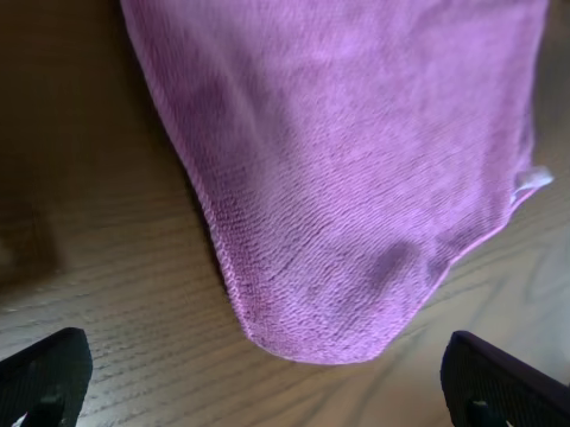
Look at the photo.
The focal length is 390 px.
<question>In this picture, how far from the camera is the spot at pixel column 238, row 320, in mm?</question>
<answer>151 millimetres.</answer>
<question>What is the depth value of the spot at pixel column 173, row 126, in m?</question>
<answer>0.118 metres.</answer>
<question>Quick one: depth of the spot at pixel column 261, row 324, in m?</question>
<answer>0.136 metres.</answer>
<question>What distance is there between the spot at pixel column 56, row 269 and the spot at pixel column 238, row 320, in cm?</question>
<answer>7.0 centimetres.</answer>
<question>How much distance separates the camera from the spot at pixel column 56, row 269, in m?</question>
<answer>0.107 metres.</answer>
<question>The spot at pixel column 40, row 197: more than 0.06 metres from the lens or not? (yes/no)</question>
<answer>Yes.</answer>
